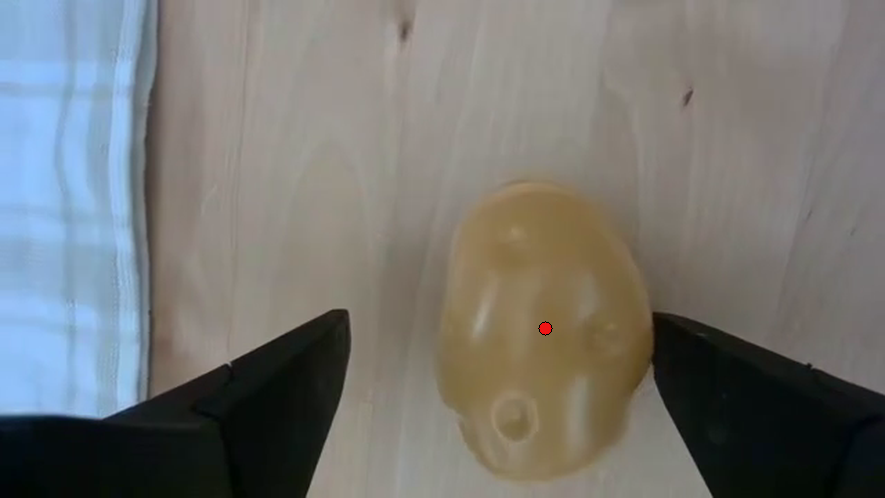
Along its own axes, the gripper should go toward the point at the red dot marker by 0.9cm to the right and 1.2cm up.
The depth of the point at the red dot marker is 8.8cm.
